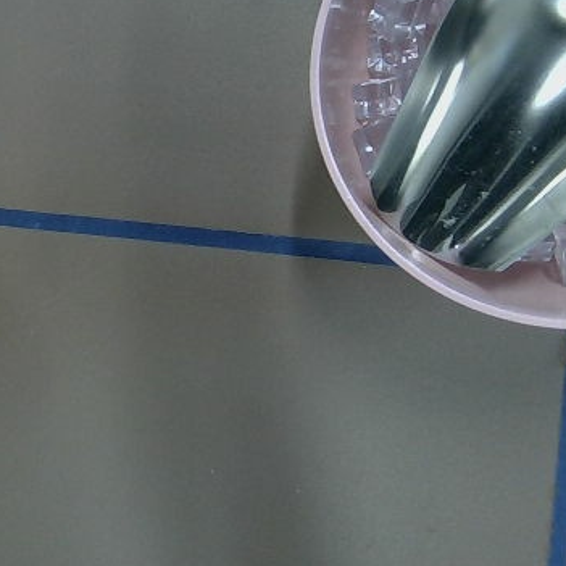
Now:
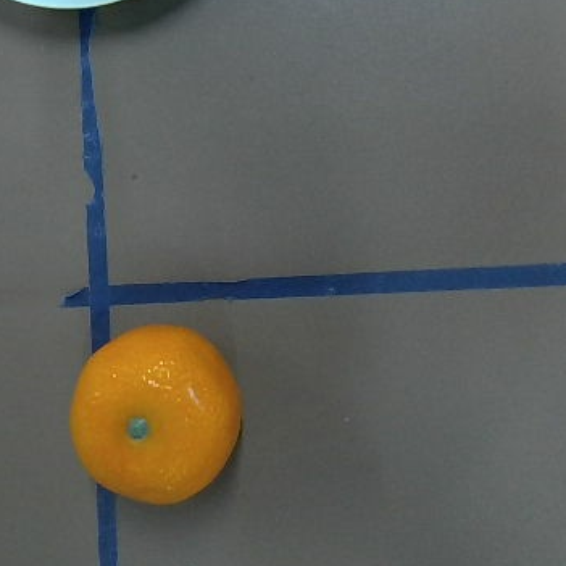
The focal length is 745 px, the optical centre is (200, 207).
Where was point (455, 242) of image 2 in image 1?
[138, 200]
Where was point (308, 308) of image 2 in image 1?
[16, 237]
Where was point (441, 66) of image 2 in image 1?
[152, 55]
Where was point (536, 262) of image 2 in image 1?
[196, 225]
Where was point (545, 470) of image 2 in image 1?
[174, 391]
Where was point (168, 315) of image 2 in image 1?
out of view
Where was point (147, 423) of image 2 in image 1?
out of view
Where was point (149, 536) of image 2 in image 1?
out of view
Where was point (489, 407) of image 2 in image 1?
[141, 335]
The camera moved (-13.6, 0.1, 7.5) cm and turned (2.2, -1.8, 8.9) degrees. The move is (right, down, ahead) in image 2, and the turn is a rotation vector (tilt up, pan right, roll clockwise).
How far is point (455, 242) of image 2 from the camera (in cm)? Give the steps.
Same point in image 1: (138, 200)
Lens distortion: small
With the camera's turn undone = (138, 200) rotated by (-2.2, 1.8, -8.9) degrees = (163, 236)
Shift in x = 163 - 455 = -292 px
Pixels from centre = 163 - 200 = -37 px
Depth = (focal length × move right - pixels from centre × move ahead) / shift = (745 × (-13.6) - (-37) × 7.5) / (-292) = (-10132 - (-277.5)) / (-292) = -9854.5 / (-292) = 33.7 cm
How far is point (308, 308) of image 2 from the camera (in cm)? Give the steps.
Same point in image 1: (16, 237)
Lens distortion: small
With the camera's turn undone = (16, 237) rotated by (-2.2, 1.8, -8.9) degrees = (49, 291)
Shift in x = 49 - 308 = -259 px
Pixels from centre = 49 - 200 = -151 px
Depth = (focal length × move right - pixels from centre × move ahead) / shift = (745 × (-13.6) - (-151) × 7.5) / (-259) = (-10132 - (-1132.5)) / (-259) = -8999.5 / (-259) = 34.7 cm
